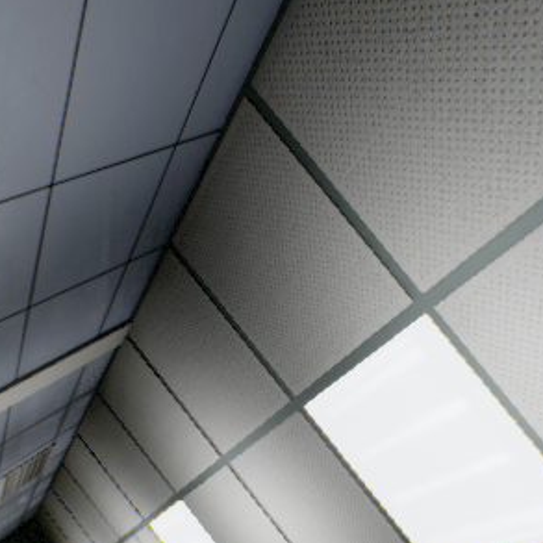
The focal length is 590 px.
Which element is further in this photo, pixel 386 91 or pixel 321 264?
pixel 321 264

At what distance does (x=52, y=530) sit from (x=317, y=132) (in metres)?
7.56

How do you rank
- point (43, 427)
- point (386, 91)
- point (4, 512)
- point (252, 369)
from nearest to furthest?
point (386, 91), point (252, 369), point (43, 427), point (4, 512)

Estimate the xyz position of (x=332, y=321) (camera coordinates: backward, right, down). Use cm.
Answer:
(-235, 25, 21)

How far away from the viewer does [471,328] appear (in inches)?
74.2

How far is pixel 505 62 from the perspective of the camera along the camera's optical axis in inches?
59.3

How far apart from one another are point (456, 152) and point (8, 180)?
1.27 m

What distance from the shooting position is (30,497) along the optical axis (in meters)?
6.65

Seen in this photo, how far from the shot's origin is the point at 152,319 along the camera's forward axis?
338 centimetres

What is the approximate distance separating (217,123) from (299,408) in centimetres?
133

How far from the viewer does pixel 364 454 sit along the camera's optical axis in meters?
2.55

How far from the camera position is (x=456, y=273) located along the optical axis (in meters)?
1.86

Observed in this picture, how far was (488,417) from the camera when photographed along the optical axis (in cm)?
198

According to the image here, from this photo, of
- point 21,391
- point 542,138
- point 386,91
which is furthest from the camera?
point 21,391

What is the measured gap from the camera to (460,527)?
2297 mm

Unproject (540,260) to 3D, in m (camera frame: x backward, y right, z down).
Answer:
(-1.63, 0.77, -0.03)

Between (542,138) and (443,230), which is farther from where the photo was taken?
(443,230)

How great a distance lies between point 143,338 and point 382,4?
95.5 inches

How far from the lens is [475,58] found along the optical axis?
5.11 feet

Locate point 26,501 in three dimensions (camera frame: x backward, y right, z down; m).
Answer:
(-6.69, -2.69, 2.59)

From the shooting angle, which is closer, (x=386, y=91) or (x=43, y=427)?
(x=386, y=91)

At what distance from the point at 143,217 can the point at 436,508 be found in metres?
1.73

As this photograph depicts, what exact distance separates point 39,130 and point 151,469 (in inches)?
130
